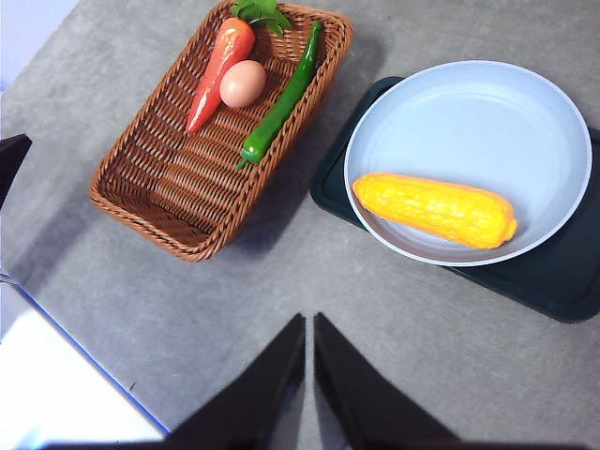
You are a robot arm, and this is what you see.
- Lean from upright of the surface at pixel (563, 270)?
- Approx. 89°
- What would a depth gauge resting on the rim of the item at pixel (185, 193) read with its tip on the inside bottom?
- Approx. 5 cm
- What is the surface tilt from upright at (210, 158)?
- Approx. 89°
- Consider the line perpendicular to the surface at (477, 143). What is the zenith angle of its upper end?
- Approx. 3°
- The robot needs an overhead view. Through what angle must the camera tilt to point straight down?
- Approx. 30°
